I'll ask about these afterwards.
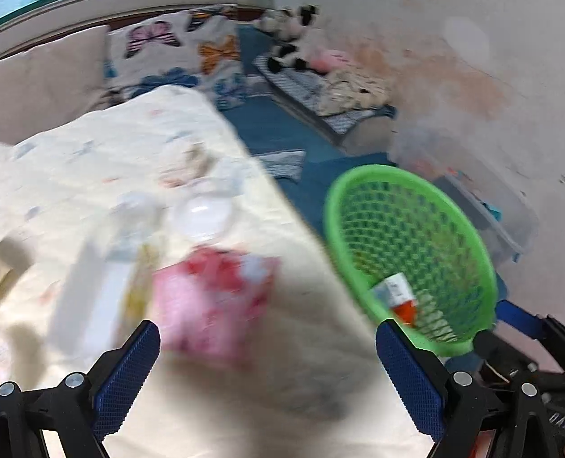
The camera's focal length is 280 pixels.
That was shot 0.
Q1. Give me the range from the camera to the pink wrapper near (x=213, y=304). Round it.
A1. The camera sees the pink wrapper near (x=213, y=304) at a depth of 6 in.

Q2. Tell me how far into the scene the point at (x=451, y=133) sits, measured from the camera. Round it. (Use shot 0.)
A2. In camera coordinates, the point at (x=451, y=133) has a depth of 31 in.

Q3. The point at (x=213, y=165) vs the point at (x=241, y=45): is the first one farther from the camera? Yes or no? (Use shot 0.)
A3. no

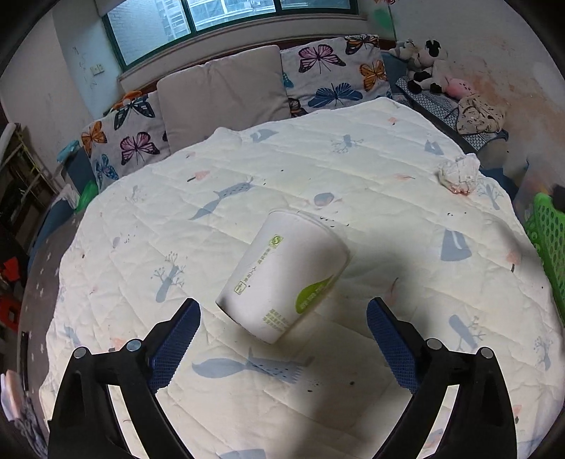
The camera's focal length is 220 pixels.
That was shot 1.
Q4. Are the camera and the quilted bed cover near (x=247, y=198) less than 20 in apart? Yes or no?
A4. yes

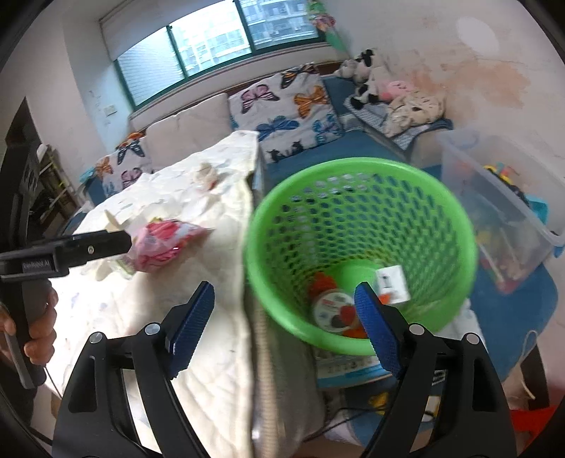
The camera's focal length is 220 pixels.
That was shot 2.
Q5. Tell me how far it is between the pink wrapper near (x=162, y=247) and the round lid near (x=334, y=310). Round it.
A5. The estimated distance from the round lid near (x=334, y=310) to the pink wrapper near (x=162, y=247) is 11 in.

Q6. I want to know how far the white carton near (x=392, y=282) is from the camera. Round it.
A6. The camera is separated from the white carton near (x=392, y=282) by 12 in.

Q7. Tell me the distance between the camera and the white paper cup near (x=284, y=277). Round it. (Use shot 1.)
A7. The z-distance from the camera to the white paper cup near (x=284, y=277) is 5 in.

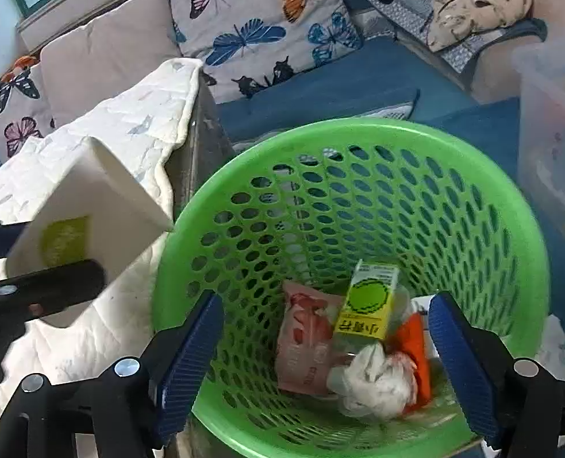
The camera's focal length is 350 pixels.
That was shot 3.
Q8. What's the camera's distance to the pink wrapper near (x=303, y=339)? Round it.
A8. The camera is separated from the pink wrapper near (x=303, y=339) by 14 in.

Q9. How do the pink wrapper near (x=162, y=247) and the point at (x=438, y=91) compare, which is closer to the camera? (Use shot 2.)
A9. Of the pink wrapper near (x=162, y=247) and the point at (x=438, y=91), the lower depth value goes to the pink wrapper near (x=162, y=247).

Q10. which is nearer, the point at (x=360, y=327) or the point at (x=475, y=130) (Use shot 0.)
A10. The point at (x=360, y=327) and the point at (x=475, y=130) differ in depth, and the closer of them is the point at (x=360, y=327).

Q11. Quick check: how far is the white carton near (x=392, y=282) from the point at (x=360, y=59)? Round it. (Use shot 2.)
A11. As the crow flies, the white carton near (x=392, y=282) to the point at (x=360, y=59) is 52 in.

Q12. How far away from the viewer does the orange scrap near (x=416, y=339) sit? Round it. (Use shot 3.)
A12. From the lens, the orange scrap near (x=416, y=339) is about 11 in away.

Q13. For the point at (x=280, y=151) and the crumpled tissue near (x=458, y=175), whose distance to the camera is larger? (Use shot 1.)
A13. Of the point at (x=280, y=151) and the crumpled tissue near (x=458, y=175), the one with the larger depth is the point at (x=280, y=151).

